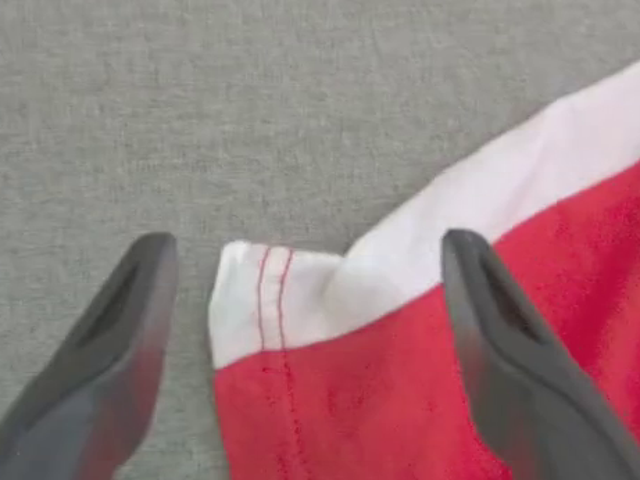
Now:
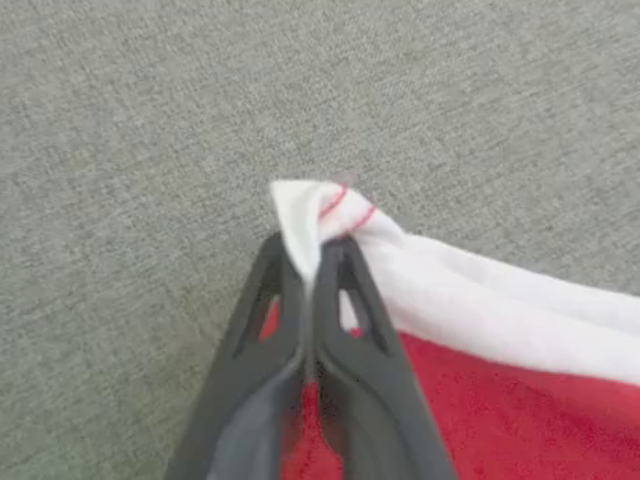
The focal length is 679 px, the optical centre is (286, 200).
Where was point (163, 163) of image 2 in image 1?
out of view
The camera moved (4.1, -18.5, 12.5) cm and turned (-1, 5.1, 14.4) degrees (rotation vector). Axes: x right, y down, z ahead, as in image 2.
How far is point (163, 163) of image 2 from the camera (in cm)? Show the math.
Match in image 1: out of view, so can't triangulate
Depth ≈ 14.3 cm
